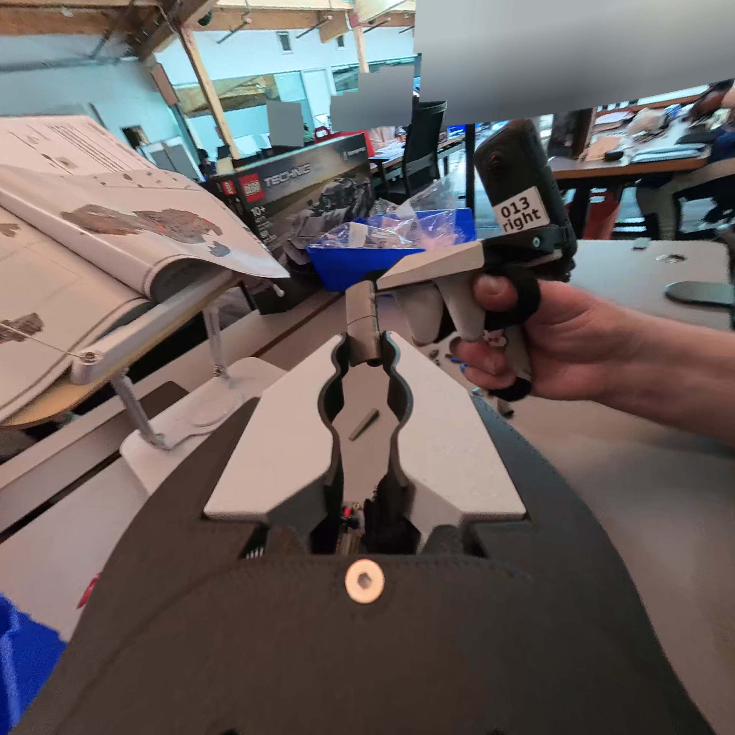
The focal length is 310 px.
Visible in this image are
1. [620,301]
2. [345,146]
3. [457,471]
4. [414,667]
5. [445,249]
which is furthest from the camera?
[345,146]

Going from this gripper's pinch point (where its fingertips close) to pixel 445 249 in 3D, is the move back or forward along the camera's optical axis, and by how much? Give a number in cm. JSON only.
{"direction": "forward", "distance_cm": 2.3}

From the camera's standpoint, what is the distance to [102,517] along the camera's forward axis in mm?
346

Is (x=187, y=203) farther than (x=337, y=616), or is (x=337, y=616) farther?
(x=187, y=203)

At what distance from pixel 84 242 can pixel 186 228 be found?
0.14 metres

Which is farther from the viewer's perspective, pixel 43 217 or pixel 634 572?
pixel 43 217

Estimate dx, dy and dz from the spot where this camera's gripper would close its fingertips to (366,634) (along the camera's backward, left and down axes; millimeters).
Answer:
(108, 0, 53)

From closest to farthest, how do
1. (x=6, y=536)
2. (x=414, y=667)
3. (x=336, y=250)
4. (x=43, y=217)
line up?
1. (x=414, y=667)
2. (x=43, y=217)
3. (x=6, y=536)
4. (x=336, y=250)

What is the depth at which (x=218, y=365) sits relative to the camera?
1.583ft

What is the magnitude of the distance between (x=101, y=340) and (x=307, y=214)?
49.1cm

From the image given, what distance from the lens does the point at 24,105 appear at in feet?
15.50

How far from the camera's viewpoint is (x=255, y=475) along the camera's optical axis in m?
0.07

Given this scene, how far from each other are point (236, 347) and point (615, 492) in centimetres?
58.5

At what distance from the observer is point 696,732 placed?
1.52 inches

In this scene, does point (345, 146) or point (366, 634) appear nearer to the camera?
point (366, 634)

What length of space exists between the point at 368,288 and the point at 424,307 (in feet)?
0.29

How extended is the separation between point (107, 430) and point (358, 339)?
0.52 m

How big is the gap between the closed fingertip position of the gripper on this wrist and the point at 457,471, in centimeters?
9.2

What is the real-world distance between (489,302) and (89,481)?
51.0cm

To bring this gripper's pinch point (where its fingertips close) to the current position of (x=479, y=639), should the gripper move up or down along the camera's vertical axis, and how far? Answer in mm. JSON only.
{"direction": "down", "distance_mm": 54}

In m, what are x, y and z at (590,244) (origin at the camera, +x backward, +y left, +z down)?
(-0.612, -0.443, -0.243)

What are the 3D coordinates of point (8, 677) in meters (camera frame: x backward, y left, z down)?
(-0.153, 0.178, 0.154)

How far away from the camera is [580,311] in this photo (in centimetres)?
20.2

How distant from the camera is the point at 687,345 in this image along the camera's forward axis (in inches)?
8.30

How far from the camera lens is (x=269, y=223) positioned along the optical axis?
1.908ft

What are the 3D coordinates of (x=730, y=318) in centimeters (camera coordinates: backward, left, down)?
(-38.5, -45.2, -6.1)

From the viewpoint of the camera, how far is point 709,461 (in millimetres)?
262
